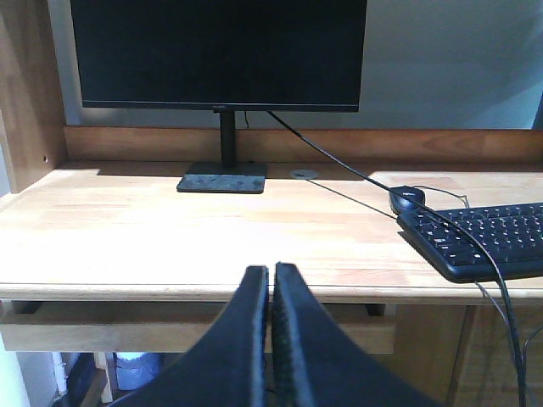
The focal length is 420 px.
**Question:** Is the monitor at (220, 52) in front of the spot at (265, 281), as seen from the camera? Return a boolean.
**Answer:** false

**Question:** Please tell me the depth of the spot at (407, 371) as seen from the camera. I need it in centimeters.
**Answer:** Its depth is about 63.8 cm.

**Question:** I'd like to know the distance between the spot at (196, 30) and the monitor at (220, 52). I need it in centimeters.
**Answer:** My estimate is 5.5 cm.

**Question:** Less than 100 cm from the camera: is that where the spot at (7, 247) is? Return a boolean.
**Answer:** true

